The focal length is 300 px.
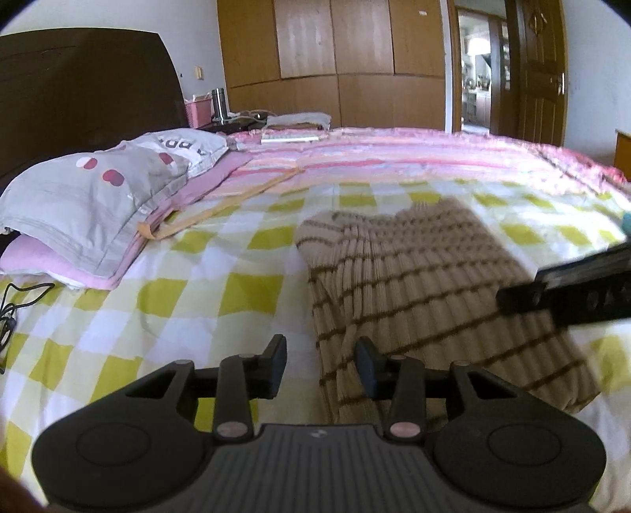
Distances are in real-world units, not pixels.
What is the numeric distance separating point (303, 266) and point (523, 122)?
3.250m

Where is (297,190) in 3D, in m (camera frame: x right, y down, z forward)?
(-0.036, -0.154, 0.526)

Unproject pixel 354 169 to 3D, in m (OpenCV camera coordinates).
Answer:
(0.082, -0.235, 0.626)

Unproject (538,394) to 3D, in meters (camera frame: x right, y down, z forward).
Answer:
(0.130, 0.071, 0.127)

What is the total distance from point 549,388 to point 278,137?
1093 millimetres

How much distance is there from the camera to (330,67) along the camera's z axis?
174.5 cm

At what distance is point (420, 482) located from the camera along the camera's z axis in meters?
0.043

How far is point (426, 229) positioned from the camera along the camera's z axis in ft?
0.882

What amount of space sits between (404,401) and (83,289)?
39.5cm

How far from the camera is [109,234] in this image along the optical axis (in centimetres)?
32.2

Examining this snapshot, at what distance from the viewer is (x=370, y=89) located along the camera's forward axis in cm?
183.3

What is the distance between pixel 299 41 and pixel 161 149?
1.782m

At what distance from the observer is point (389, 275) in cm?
19.7

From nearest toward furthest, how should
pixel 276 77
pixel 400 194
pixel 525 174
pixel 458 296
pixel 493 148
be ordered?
pixel 458 296, pixel 400 194, pixel 525 174, pixel 493 148, pixel 276 77

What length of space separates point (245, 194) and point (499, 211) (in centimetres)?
44.9

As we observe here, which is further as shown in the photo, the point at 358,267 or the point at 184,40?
the point at 184,40

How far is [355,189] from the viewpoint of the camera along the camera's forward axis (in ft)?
1.606

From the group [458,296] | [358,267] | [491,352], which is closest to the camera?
[491,352]

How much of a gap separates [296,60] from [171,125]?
122.2 cm

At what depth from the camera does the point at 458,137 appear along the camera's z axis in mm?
946

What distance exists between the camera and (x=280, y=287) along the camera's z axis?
271mm

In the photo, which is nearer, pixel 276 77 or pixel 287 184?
pixel 287 184
